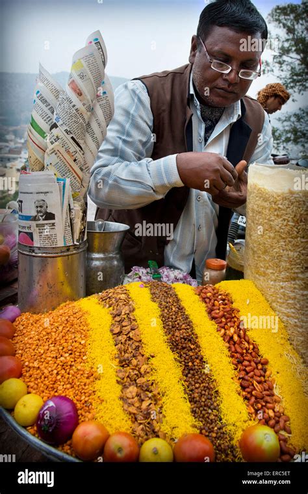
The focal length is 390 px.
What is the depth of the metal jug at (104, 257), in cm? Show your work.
Edge pixels: (102, 220), (100, 292)
Real span ≈ 23.0 cm
Span in the image = √((102 - 100)² + (292 - 220)²) = 72 px
Distance = focal length · real span / span in the image = 390 · 23.0 / 72 = 124.6 cm
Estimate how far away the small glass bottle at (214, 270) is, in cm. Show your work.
Edge pixels: (214, 258), (214, 284)
Real span ≈ 8.7 cm
Span in the image = 284 - 258 = 26 px
Distance = focal length · real span / span in the image = 390 · 8.7 / 26 = 130.5 cm
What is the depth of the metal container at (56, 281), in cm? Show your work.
Edge pixels: (44, 247), (44, 312)
Real span ≈ 18.0 cm
Span in the image = 312 - 247 = 65 px
Distance = focal length · real span / span in the image = 390 · 18.0 / 65 = 108.0 cm
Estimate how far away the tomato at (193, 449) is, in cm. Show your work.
Edge pixels: (173, 448), (213, 449)
Real span ≈ 7.8 cm
Span in the image = √((213 - 173)² + (449 - 448)²) = 40 px
Distance = focal length · real span / span in the image = 390 · 7.8 / 40 = 76.0 cm
